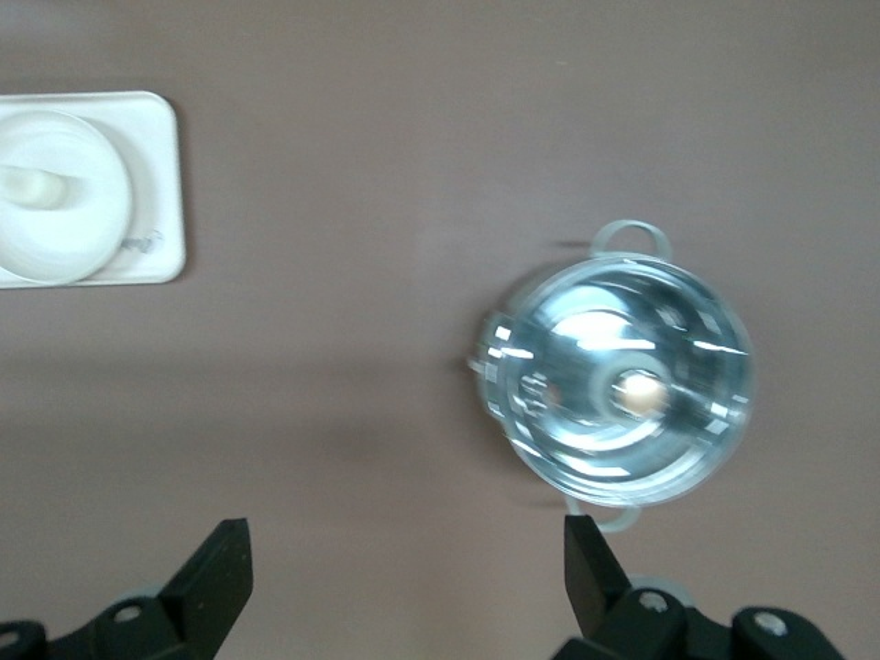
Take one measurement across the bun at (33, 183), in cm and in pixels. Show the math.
True size: about 4.4 cm
Endpoints: (30, 207), (35, 169)
Size in the image = sqrt((35 - 30)^2 + (207 - 169)^2) = 38 px
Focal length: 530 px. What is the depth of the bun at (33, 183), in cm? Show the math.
Distance = focal length * true size / size in the image = 530 * 4.4 / 38 = 61.4 cm
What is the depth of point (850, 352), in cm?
62.9
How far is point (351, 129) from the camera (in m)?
0.618
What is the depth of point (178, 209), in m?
0.626
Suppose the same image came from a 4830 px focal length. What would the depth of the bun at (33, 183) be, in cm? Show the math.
Distance = focal length * true size / size in the image = 4830 * 4.4 / 38 = 559.3 cm
